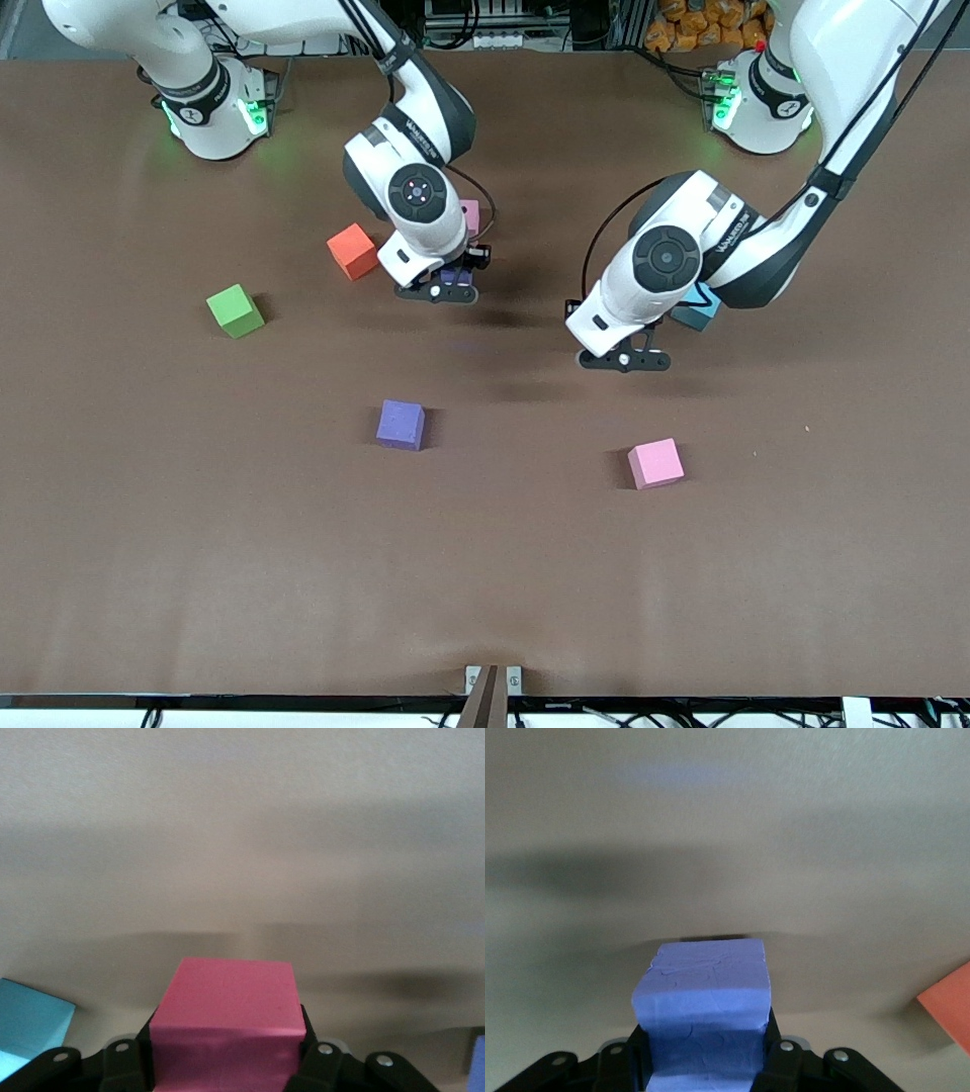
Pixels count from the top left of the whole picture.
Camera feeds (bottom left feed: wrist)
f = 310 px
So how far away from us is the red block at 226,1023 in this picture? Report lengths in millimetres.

121 millimetres

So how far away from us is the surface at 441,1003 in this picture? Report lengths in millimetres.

267 millimetres

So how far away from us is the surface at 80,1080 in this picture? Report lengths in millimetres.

104 millimetres

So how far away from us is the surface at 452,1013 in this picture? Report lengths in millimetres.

271 millimetres

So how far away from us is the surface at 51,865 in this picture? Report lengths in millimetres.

223 millimetres

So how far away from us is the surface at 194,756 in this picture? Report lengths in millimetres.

200 millimetres

